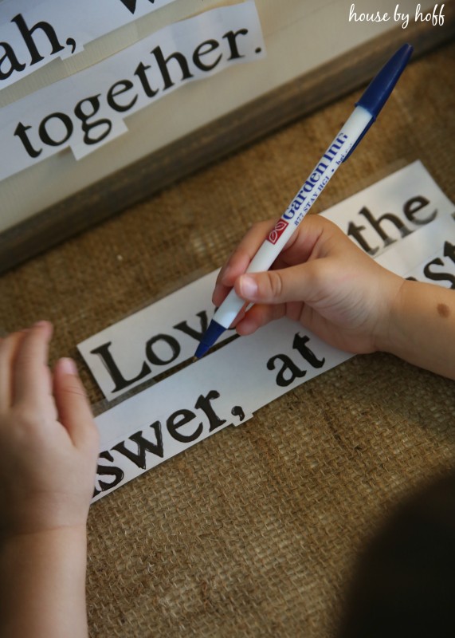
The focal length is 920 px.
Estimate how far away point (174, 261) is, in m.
0.406
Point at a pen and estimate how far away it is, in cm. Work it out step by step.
Position in the image: (312, 187)
Opposite edges: (198, 357), (410, 46)
Span in pixels = √((410 − 198)² + (357 − 46)²) = 376 px
True span ≈ 14.1 cm
Depth = focal length × true span / span in pixels = 920 × 14.1 / 376 = 34.5 cm
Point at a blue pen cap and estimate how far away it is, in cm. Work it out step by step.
Position in the image: (382, 88)
Opposite edges: (343, 160), (406, 45)
Span in pixels = √((406 − 343)² + (160 − 45)²) = 131 px
True span ≈ 4.9 cm
Depth = focal length × true span / span in pixels = 920 × 4.9 / 131 = 34.4 cm
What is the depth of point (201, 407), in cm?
38.0
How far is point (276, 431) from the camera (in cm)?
37.5
